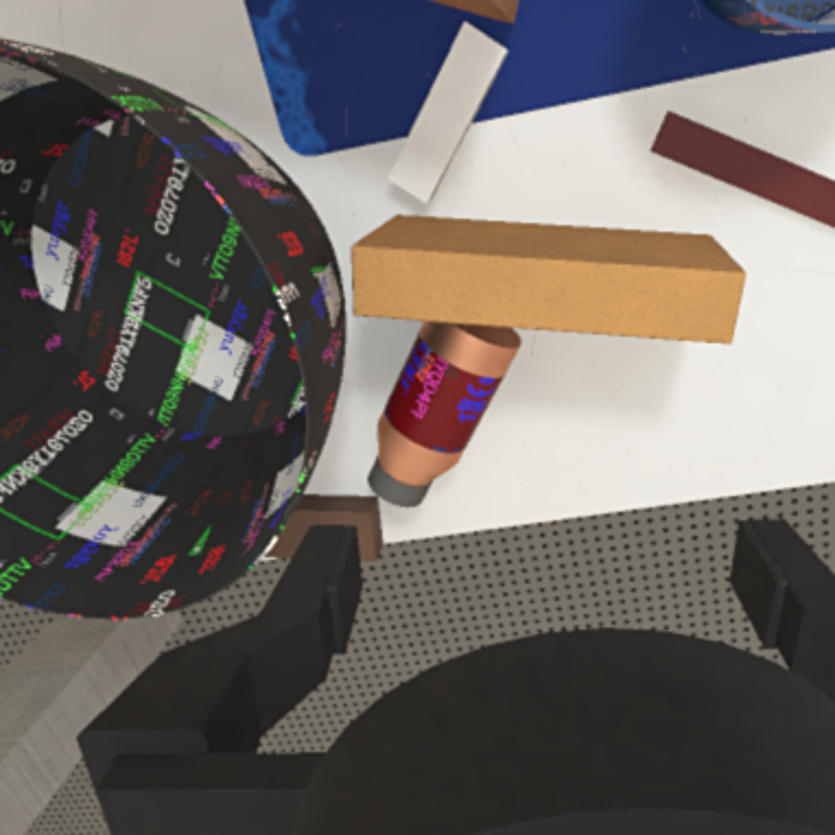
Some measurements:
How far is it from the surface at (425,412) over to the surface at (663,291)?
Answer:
116 mm
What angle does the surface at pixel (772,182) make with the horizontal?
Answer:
0 deg
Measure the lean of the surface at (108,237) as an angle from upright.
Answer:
90 deg
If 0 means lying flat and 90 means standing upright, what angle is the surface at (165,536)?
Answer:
80 deg
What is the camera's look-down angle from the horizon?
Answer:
64 deg
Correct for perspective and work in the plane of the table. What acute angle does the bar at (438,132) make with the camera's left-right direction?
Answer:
62 deg
